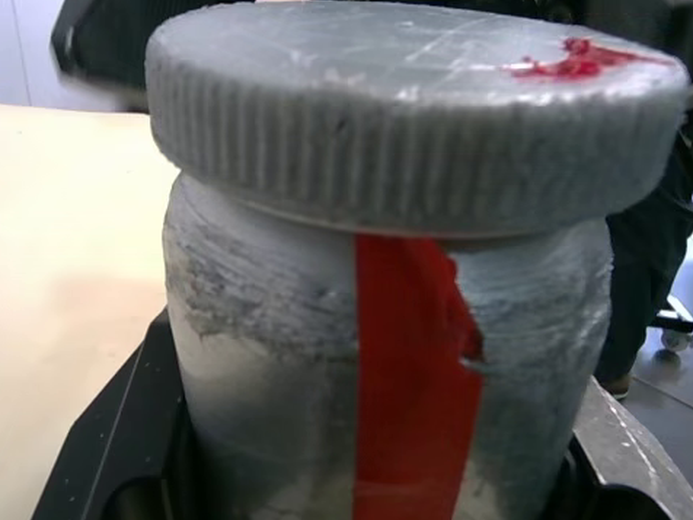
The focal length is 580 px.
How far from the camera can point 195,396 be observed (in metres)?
0.060

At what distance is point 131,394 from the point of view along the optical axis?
6.4cm

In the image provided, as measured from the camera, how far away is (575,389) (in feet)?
0.197

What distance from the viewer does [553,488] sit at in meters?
0.064

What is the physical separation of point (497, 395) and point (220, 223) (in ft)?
0.102

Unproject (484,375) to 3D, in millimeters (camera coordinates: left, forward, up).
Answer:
(-13, 55, -11)

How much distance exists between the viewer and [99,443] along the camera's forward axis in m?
0.058

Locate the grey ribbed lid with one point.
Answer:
[418,95]

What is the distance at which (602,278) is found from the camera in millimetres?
61

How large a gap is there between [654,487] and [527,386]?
0.018m

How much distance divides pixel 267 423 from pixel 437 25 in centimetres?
4.9

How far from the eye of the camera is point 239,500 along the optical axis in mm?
61

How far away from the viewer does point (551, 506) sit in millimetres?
64

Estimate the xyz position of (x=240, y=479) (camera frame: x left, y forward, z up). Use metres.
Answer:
(0.011, 0.059, -0.023)
